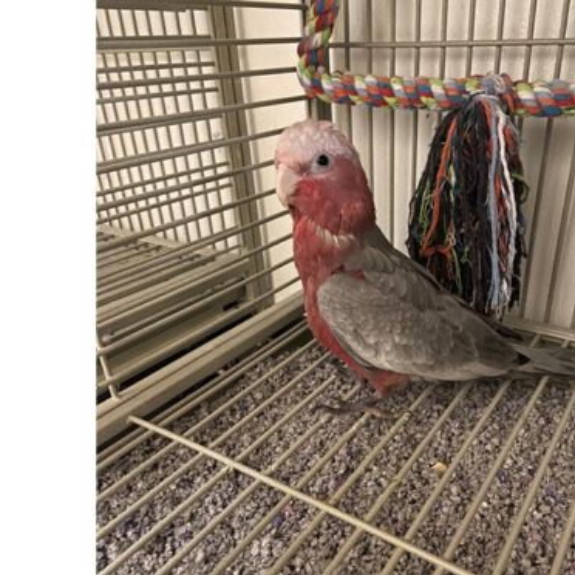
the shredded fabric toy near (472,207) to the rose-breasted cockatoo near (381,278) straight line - 9.2 centimetres
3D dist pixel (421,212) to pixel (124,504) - 31.1 centimetres
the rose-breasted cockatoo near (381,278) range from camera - 43.7 centimetres
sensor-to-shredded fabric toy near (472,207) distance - 45.6 centimetres
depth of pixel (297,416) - 45.2 centimetres
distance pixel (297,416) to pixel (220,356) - 9.2 centimetres
